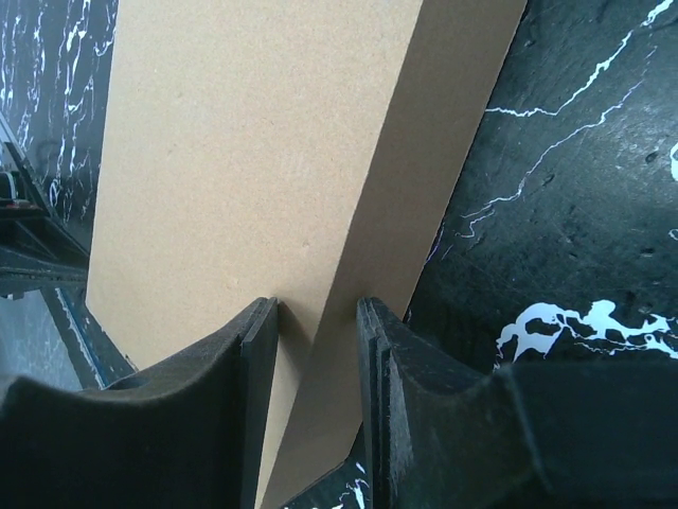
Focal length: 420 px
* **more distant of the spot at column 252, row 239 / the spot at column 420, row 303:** the spot at column 420, row 303
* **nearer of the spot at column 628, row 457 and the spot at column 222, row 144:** the spot at column 628, row 457
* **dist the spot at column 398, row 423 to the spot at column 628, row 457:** 0.048 metres
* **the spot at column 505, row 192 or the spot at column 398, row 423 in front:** the spot at column 398, row 423
